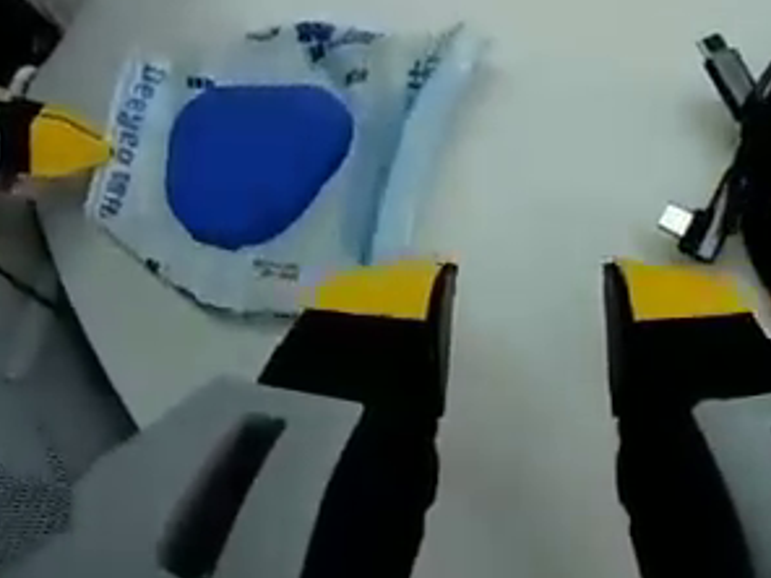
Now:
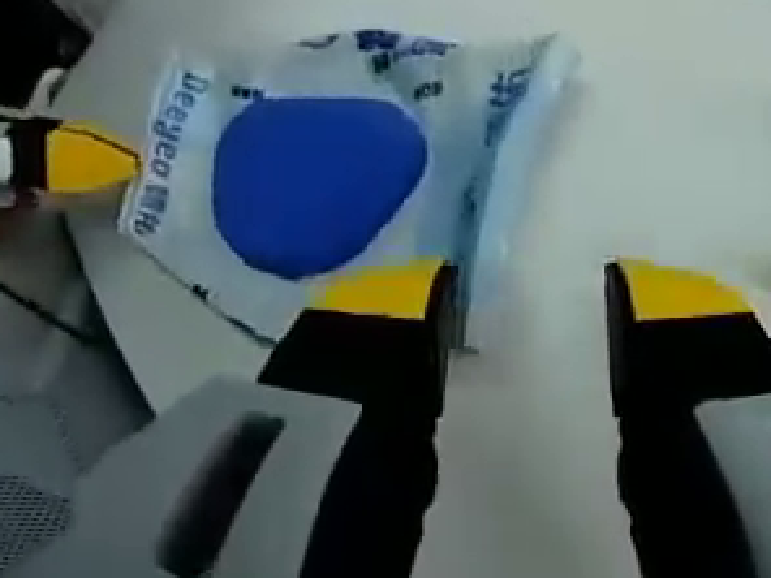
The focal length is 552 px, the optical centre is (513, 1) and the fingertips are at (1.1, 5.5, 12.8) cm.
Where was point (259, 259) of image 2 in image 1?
[204, 233]
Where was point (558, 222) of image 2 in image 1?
[466, 196]
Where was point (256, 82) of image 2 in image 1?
[208, 72]
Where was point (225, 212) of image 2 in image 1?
[177, 192]
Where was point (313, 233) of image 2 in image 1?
[251, 208]
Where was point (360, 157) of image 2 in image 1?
[294, 138]
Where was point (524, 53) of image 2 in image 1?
[432, 41]
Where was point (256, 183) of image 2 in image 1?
[205, 165]
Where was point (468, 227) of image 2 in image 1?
[379, 199]
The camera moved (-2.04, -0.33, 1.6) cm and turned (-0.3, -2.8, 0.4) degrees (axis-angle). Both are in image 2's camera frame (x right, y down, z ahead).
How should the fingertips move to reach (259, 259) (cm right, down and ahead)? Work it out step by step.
Match in image 1: (204, 233)
Lens distortion: too large to triangulate
Depth ≈ 17.3 cm
Right of the camera ≈ -9.5 cm
Down from the camera ≈ 9.6 cm
Offset = (right, down, depth) - fingertips = (-9.5, 9.6, 17.3) - (1.1, 5.5, 12.8) = (-10.6, 4.1, 4.5) cm
Between the fingers? no
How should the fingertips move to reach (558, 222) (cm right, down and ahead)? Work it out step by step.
Match in image 1: (466, 196)
Lens distortion: too large to triangulate
Depth ≈ 15.4 cm
Right of the camera ≈ 1.3 cm
Down from the camera ≈ 6.6 cm
Offset = (right, down, depth) - fingertips = (1.3, 6.6, 15.4) - (1.1, 5.5, 12.8) = (0.2, 1.1, 2.6) cm
Between the fingers? no
